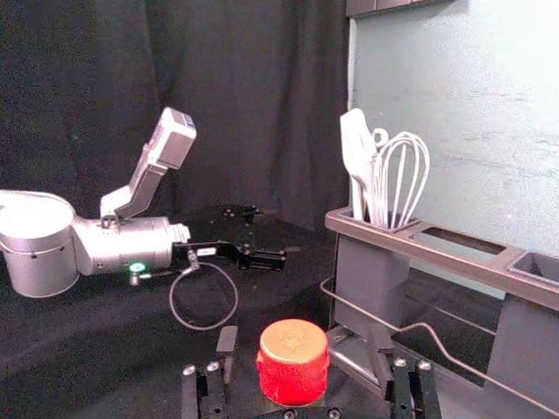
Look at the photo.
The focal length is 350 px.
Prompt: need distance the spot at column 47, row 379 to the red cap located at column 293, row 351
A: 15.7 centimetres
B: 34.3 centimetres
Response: B: 34.3 centimetres

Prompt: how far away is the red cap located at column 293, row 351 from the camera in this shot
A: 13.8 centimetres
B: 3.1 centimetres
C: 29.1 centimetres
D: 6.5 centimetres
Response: A: 13.8 centimetres

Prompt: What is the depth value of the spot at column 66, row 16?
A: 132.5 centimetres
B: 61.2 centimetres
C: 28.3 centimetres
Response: B: 61.2 centimetres

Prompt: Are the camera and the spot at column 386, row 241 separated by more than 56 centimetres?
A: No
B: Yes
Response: A: No

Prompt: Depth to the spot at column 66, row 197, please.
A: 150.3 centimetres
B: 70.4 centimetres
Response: B: 70.4 centimetres

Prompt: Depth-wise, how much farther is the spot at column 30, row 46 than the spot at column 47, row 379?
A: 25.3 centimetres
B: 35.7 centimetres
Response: A: 25.3 centimetres

